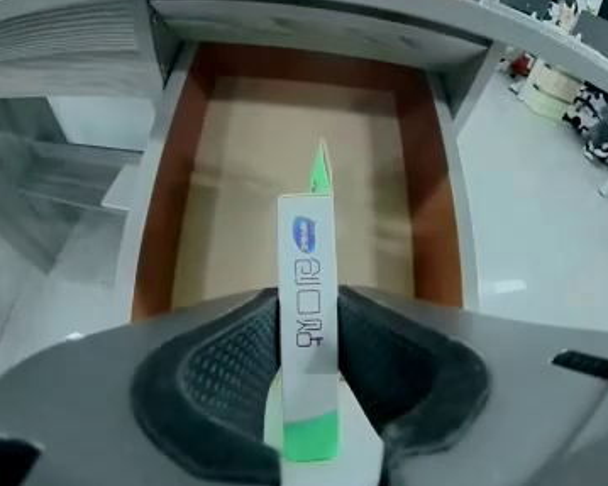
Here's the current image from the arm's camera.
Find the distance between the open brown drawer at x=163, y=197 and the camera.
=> Close to 14.1 centimetres.
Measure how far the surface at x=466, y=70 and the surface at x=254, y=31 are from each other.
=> About 14.6 centimetres.
